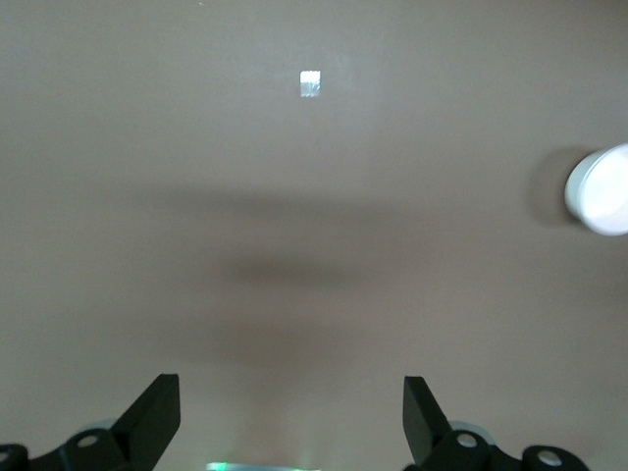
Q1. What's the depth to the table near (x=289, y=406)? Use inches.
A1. I'd estimate 25.4 in.

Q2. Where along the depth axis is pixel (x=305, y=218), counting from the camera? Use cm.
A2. 55.0 cm, roughly.

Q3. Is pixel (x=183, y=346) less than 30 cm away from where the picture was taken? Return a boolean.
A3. False

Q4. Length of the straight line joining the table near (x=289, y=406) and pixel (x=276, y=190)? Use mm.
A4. 370 mm or so.

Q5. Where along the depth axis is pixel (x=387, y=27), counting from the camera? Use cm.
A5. 47.7 cm, roughly.

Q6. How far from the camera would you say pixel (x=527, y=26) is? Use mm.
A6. It's about 484 mm away.

